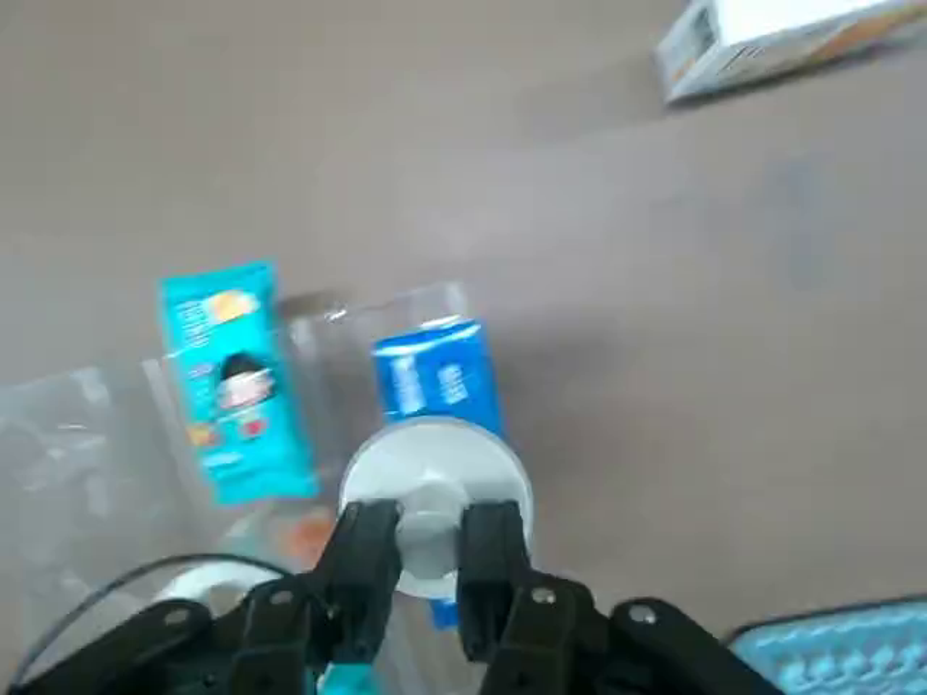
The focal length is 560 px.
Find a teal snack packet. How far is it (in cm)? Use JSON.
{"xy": [252, 448], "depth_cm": 27.9}
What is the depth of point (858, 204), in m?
0.379
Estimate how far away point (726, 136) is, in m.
0.376
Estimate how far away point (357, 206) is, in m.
0.389
